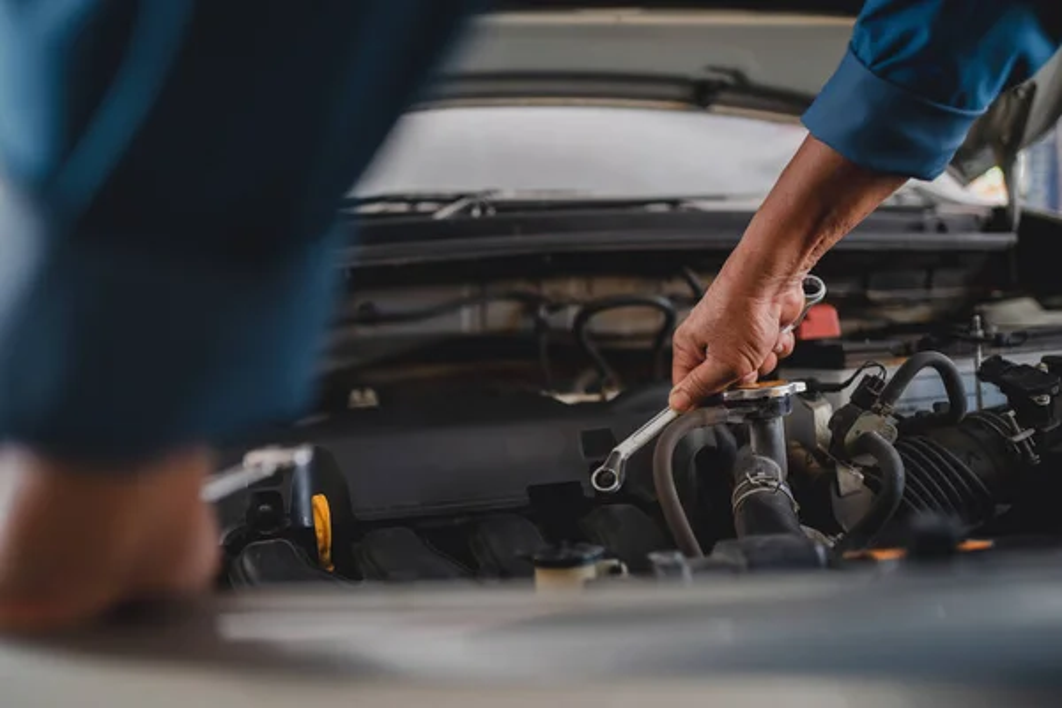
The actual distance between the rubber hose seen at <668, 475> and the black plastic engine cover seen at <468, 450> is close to 20.8 cm.
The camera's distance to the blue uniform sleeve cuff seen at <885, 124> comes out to 132.2 cm.
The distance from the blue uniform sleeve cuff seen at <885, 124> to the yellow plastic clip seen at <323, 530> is 59.1 cm.
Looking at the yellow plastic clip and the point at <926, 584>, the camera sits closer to the point at <926, 584>.
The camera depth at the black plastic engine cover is 143.9 cm.
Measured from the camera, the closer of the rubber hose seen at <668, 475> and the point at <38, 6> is the point at <38, 6>.
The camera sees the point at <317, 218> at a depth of 79.8 cm.
